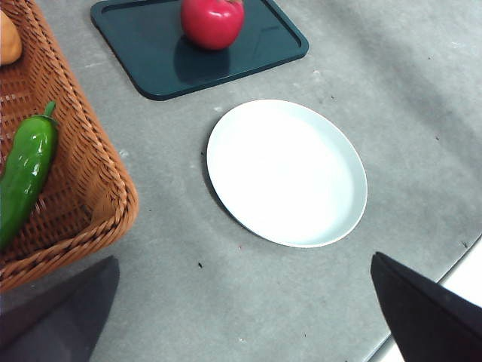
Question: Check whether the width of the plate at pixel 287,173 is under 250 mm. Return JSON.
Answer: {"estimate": true}

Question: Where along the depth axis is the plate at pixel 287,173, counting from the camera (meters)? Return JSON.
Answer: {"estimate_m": 0.388}

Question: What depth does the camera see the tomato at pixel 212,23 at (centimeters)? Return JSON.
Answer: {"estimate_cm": 40.6}

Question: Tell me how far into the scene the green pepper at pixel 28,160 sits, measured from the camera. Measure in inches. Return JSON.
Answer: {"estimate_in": 11.0}

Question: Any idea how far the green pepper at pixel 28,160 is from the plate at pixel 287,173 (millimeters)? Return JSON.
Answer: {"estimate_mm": 248}

